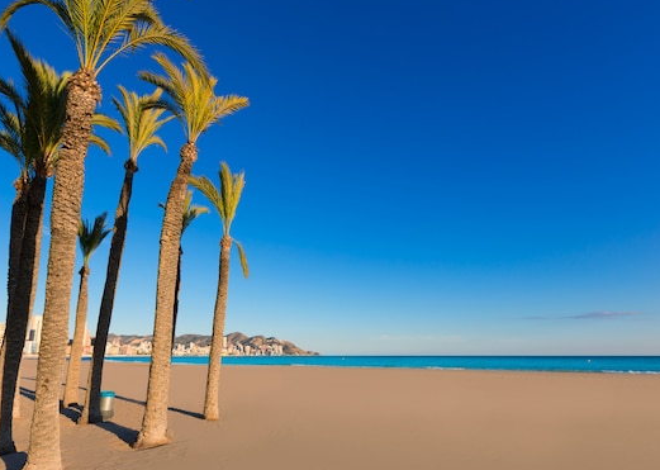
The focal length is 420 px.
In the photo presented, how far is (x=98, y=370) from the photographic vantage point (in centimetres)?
1339

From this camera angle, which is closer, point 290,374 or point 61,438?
point 61,438

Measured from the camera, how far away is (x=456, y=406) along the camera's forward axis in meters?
19.8

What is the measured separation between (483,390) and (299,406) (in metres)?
13.3

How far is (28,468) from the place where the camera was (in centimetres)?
728

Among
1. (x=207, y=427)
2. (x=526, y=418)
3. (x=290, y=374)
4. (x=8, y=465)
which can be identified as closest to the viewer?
(x=8, y=465)

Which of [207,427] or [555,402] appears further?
[555,402]

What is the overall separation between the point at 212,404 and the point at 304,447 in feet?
17.9

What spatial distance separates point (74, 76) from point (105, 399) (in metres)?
11.2

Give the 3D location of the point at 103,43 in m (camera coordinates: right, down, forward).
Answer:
(-4.92, -4.12, 8.91)

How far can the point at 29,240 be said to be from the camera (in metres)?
10.2

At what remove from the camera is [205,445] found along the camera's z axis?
1102 cm

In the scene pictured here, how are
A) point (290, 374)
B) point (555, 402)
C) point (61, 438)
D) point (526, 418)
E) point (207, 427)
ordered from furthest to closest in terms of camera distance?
point (290, 374), point (555, 402), point (526, 418), point (207, 427), point (61, 438)

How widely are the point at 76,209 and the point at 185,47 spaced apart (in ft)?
15.4

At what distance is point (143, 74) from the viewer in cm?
1241

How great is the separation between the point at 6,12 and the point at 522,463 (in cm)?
1580

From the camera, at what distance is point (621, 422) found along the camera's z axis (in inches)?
620

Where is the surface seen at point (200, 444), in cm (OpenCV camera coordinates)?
(-357, 575, 1113)

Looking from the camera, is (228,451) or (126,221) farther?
(126,221)

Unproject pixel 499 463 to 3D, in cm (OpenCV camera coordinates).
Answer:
(400, 542, 993)

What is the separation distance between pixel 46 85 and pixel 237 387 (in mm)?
23986

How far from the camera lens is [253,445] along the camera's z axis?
37.2ft

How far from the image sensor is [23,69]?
9.71 metres
